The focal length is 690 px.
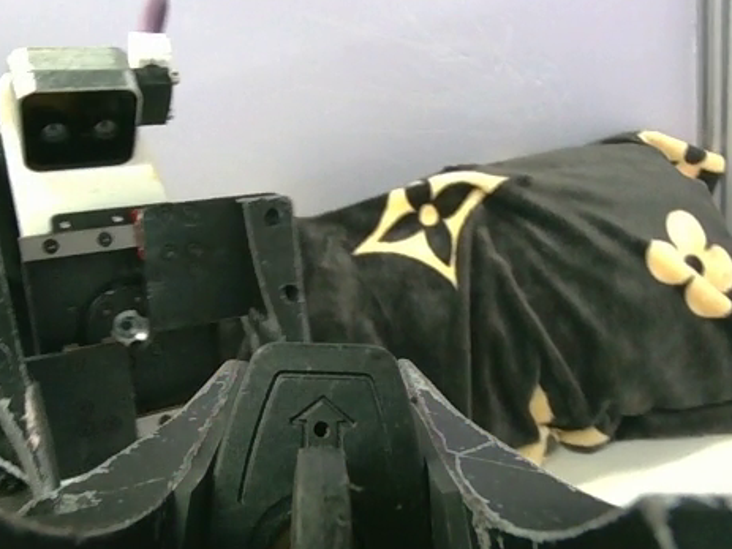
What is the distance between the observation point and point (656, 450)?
654mm

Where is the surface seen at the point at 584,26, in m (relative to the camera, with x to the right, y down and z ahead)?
(0.242, -0.276, 0.782)

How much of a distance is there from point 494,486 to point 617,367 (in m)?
0.566

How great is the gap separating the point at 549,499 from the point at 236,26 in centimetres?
69.5

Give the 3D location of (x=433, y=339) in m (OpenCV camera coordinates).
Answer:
(0.057, 0.056, 0.590)

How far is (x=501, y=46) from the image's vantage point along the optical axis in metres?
0.769

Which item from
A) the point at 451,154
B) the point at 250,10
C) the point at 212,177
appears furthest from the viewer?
the point at 451,154

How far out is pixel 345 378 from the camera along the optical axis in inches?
4.27

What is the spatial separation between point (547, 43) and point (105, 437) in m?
0.684

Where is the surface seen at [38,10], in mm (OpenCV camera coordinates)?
(-314, -253, 642)

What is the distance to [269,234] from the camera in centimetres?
26.9

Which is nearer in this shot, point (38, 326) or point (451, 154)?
point (38, 326)

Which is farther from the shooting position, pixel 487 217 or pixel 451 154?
pixel 451 154

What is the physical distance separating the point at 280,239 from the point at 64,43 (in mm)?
513

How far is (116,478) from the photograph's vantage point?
8.0cm

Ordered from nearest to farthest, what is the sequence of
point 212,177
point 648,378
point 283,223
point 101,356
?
point 101,356 < point 283,223 < point 648,378 < point 212,177

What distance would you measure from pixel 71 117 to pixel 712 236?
599 mm

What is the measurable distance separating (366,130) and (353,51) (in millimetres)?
85

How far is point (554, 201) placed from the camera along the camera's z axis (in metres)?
0.634

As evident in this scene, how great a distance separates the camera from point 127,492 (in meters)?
0.069

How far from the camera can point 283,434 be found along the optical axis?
0.320 feet

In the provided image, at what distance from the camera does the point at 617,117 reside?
83.5cm

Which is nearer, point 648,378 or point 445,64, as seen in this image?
point 648,378
